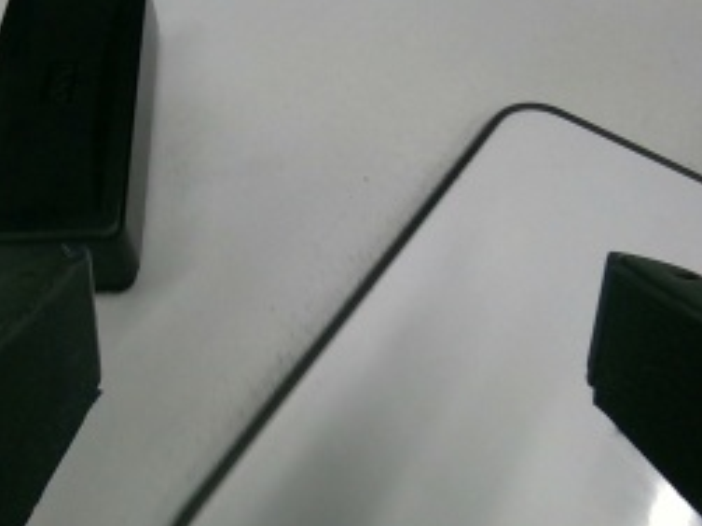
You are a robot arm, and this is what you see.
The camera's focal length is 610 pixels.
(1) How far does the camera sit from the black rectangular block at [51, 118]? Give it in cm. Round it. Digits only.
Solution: 17
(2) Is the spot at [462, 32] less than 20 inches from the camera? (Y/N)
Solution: Y.
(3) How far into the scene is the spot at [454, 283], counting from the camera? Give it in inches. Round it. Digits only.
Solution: 7
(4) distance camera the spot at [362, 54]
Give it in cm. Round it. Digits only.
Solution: 25
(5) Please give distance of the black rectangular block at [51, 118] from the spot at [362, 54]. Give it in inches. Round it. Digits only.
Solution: 5
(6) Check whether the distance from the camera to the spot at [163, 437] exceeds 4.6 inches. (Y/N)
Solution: Y.
